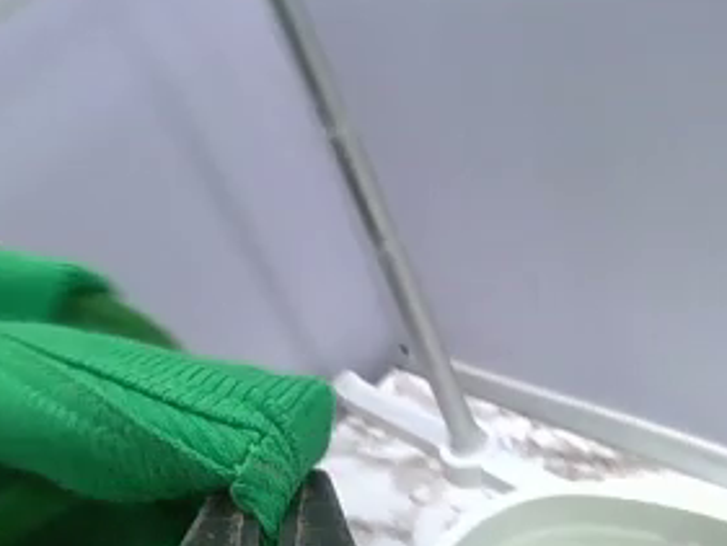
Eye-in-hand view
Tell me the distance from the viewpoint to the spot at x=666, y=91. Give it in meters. 0.684
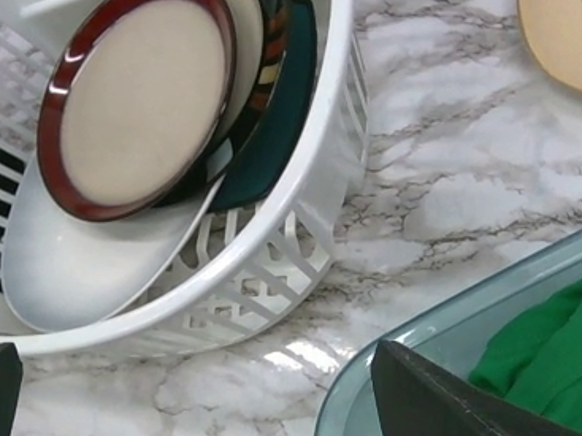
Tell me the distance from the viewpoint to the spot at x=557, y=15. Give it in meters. 0.463
